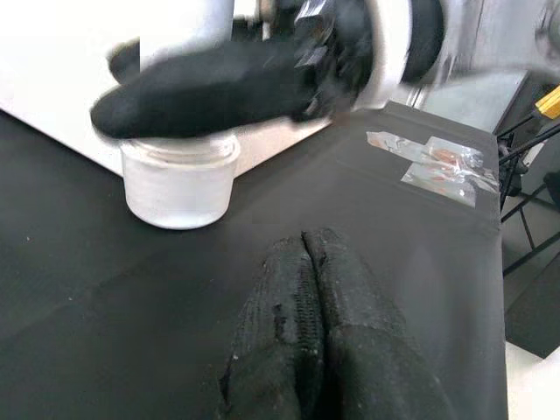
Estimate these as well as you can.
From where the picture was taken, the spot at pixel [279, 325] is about 0.061 meters away.
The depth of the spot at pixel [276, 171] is 0.254 meters.
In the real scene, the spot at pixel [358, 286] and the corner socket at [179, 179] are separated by 0.113 meters, point to point.
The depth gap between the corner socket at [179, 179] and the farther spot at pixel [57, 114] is 0.058 meters.
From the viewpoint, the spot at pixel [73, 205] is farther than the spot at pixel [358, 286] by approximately 0.113 meters.
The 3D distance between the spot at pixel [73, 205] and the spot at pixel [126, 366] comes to 0.099 meters.
